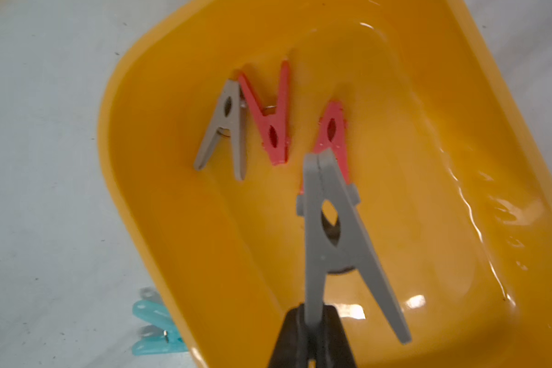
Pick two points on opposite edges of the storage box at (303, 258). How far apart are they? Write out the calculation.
Actual size ~ 23.4 cm
Edges: (163, 326), (536, 147)
Size in the image = sqrt((536 - 163)**2 + (326 - 147)**2) = 414 px
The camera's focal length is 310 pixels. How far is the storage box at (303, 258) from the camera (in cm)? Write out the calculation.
Depth = focal length * actual size / size in the image = 310 * 23.4 / 414 = 17.5 cm
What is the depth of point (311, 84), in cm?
19.1
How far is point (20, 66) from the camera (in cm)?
21.2
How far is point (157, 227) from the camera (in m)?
0.152
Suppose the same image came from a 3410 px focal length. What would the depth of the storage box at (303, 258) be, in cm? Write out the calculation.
Depth = focal length * actual size / size in the image = 3410 * 23.4 / 414 = 192.7 cm
